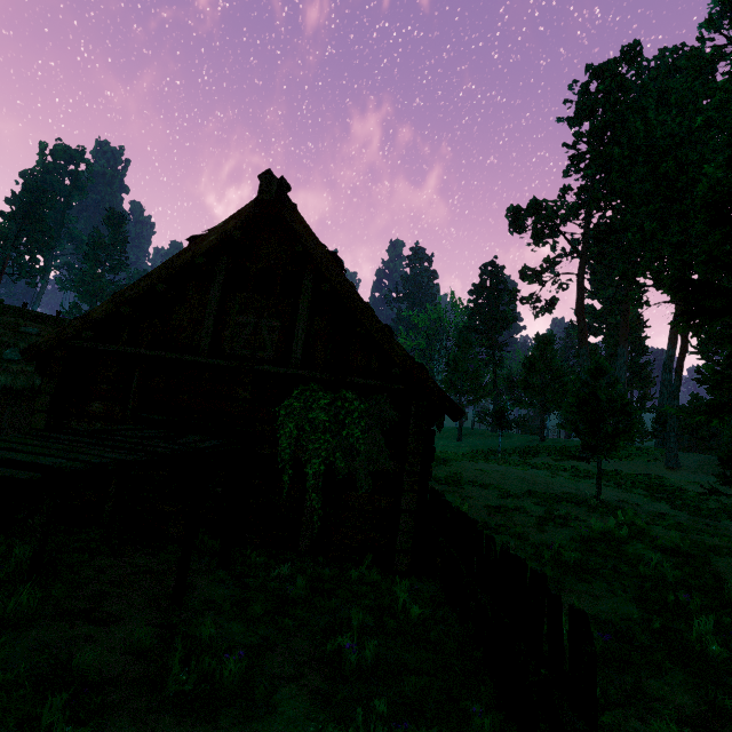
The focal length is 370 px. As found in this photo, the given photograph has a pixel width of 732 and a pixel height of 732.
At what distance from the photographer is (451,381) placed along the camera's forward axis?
4525 cm

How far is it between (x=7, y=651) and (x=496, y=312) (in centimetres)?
4893

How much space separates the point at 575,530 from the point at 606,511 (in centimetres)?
468

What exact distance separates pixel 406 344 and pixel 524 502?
51.5 meters

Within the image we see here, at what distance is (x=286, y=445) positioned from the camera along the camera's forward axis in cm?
754

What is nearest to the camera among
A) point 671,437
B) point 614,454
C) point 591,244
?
point 671,437

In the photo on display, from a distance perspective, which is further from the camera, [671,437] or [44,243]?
[44,243]

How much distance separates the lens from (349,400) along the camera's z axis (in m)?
7.70

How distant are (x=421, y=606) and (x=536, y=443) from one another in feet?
118

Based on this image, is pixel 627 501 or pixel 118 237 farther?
pixel 118 237

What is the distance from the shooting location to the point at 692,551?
8.12 meters

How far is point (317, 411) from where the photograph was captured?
7.63 m

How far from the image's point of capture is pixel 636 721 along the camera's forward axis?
3.37m

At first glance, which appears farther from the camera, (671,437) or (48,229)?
(48,229)

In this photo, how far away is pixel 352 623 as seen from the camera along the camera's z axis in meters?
4.31

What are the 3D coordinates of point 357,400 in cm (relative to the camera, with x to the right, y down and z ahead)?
(-18, 73, 768)

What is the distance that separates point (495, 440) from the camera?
1724 inches

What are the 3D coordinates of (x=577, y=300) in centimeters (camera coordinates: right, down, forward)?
(1845, -575, 3200)

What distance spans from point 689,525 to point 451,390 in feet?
108

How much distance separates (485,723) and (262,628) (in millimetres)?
2638

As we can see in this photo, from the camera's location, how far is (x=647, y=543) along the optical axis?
8.55 m

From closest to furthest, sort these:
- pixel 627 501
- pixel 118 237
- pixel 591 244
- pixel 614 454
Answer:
pixel 627 501
pixel 614 454
pixel 591 244
pixel 118 237

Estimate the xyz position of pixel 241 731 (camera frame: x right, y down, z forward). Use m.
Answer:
(-0.96, 2.83, 2.83)
